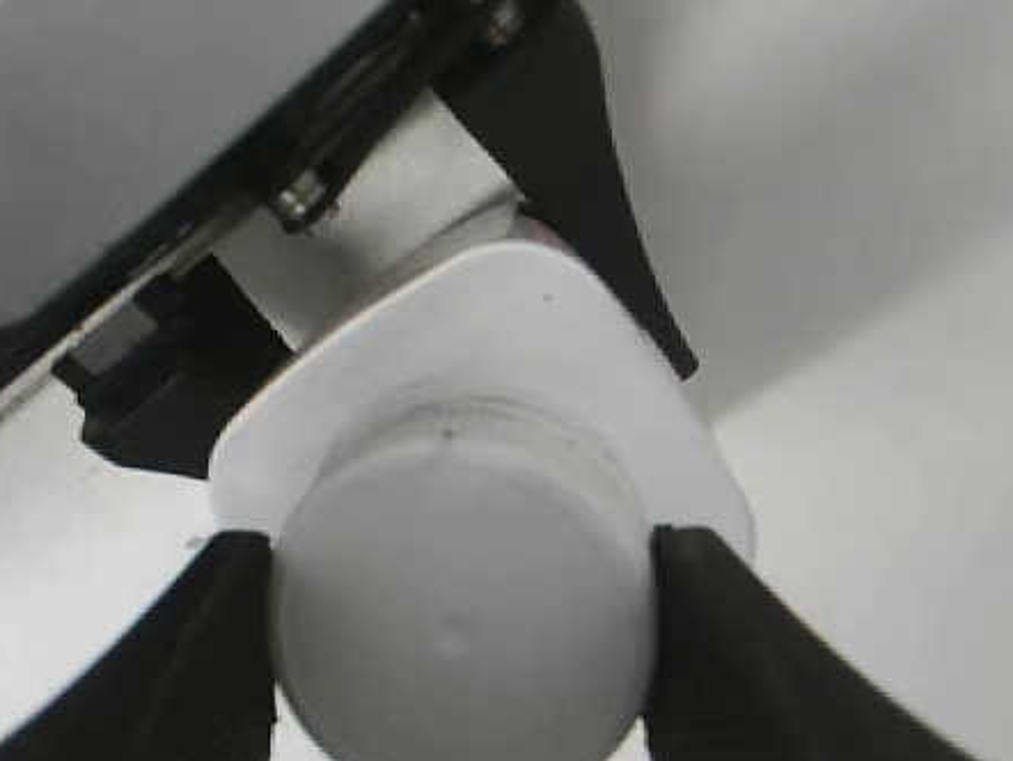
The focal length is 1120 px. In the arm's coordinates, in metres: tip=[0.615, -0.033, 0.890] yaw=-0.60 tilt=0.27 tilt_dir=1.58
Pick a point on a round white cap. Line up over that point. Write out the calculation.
Round white cap: at (459, 615)
Where the gripper would land: (465, 614)
Offset right in the image ≈ 0.001 m
Offset up in the image ≈ 0.006 m
Image right, in the arm's axes = (cos(yaw), sin(yaw)) = (cos(-0.60), sin(-0.60)) = (0.825, -0.565)
Image up, in the arm's axes = (-sin(yaw), cos(yaw)) = (0.565, 0.825)
Move = offset right × image right + offset up × image up = 0.001 × (0.825, -0.565) + 0.006 × (0.565, 0.825) = (0.004, 0.004) m
Target = tip + move = (0.615, -0.033) + (0.004, 0.004) = (0.619, -0.029) m
Length of the move = √(0.004² + 0.004²) = 0.006 m
Lined up already (within 0.02 m)? 0.006 < 0.02, so yes
